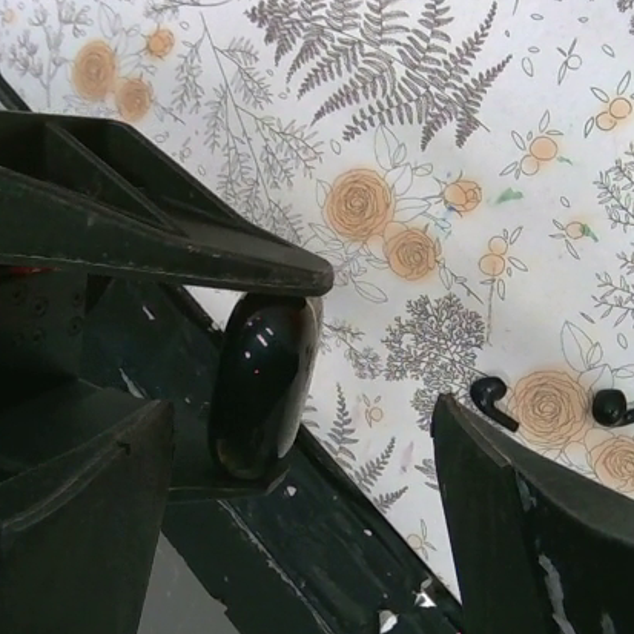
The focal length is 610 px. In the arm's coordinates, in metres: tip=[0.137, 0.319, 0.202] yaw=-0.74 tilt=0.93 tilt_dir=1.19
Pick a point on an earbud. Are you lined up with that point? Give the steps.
Earbud: pixel (610, 406)
Going straight down, the gripper lands at: (459, 363)
Error right in the picture ~ 0.072 m
Error up in the picture ~ -0.018 m
Picture right, in the arm's axes = (cos(yaw), sin(yaw)) = (cos(-0.74), sin(-0.74)) = (0.738, -0.674)
Picture up, in the arm's axes = (-sin(yaw), cos(yaw)) = (0.674, 0.738)
Move = error right * picture right + error up * picture up = 0.072 * (0.738, -0.674) + (-0.018) * (0.674, 0.738) = (0.041, -0.062) m
New position = tip + move = (0.137, 0.319) + (0.041, -0.062) = (0.178, 0.257) m
Length of the move = sqrt(0.041**2 + (-0.062)**2) = 0.074 m
Lined up (within 0.02 m)? 0.074 >= 0.02, so no
